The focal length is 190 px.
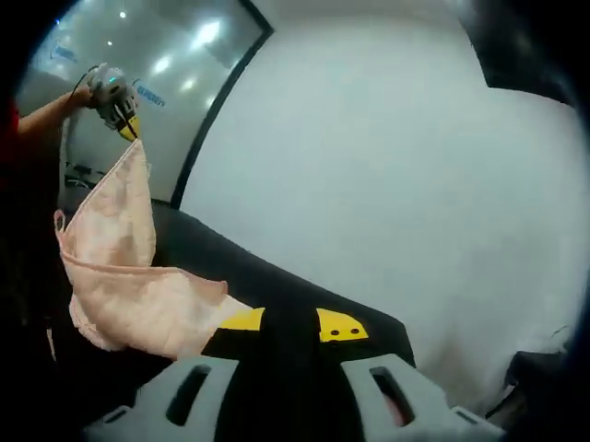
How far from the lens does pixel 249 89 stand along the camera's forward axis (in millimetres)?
968

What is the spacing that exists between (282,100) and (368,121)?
0.45m

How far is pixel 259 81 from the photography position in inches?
37.20

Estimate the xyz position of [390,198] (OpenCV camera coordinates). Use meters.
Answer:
(0.309, -0.071, 0.570)

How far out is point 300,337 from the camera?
0.946 ft

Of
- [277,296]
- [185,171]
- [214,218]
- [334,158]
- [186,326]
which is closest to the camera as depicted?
[186,326]

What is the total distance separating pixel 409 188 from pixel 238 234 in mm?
697

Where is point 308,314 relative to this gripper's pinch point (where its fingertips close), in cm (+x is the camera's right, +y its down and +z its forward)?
(2.0, 14.9, 26.2)

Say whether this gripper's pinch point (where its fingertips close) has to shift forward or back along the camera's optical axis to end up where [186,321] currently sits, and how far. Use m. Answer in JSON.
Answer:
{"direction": "forward", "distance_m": 0.032}

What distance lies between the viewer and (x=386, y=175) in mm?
585

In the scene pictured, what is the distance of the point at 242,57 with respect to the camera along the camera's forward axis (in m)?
1.01

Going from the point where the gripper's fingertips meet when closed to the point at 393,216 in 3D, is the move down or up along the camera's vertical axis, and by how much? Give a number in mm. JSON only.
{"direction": "up", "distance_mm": 67}

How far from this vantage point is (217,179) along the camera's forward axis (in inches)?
37.25

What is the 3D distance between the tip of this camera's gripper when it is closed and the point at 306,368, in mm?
164

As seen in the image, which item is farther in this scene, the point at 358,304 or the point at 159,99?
the point at 159,99

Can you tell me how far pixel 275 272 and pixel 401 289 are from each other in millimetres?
413

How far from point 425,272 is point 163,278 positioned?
2.086ft

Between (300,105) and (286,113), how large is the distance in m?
0.08

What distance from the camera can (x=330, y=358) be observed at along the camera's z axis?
0.203 ft

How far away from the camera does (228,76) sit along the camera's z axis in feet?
3.32

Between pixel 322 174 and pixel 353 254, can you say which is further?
pixel 322 174

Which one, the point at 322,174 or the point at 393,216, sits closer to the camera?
the point at 393,216

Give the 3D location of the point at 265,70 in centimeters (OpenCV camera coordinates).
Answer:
(-18.2, -94.7, 95.0)

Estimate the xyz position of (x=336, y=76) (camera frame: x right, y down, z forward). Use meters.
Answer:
(0.199, -0.682, 0.724)

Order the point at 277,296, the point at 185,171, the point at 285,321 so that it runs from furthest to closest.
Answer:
the point at 185,171 → the point at 277,296 → the point at 285,321

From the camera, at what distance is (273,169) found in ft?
2.59

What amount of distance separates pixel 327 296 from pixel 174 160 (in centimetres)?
110.8
